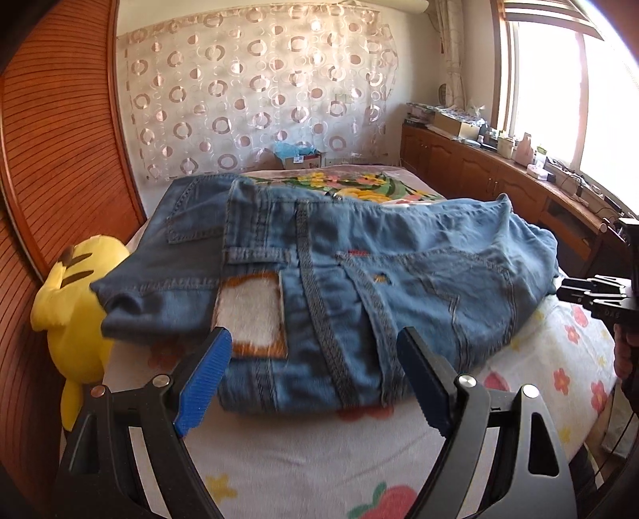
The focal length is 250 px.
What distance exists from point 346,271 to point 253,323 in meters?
0.09

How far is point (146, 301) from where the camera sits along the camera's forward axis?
0.17 meters

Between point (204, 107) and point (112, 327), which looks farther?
point (204, 107)

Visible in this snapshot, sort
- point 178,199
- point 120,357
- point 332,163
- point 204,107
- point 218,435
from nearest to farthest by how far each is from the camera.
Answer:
point 218,435, point 120,357, point 178,199, point 204,107, point 332,163

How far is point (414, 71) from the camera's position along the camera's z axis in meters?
1.56

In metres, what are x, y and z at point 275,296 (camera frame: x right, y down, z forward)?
(-0.029, 0.020, 0.183)

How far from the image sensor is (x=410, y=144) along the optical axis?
1888mm

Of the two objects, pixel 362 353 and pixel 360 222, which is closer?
pixel 362 353

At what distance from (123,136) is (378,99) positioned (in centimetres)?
188.7

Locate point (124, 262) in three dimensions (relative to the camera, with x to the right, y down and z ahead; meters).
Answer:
(-0.210, -0.008, 0.216)

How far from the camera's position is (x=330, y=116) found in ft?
5.75

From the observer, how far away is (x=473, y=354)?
0.537ft

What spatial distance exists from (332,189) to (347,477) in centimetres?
114.5

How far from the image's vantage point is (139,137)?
142.6 cm

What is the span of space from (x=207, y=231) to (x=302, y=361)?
176mm

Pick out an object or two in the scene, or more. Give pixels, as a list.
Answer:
- yellow plush toy [76,315]
- wooden slatted panel [52,140]

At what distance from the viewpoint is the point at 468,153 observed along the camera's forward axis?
52.14 inches

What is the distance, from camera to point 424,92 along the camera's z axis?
1695mm
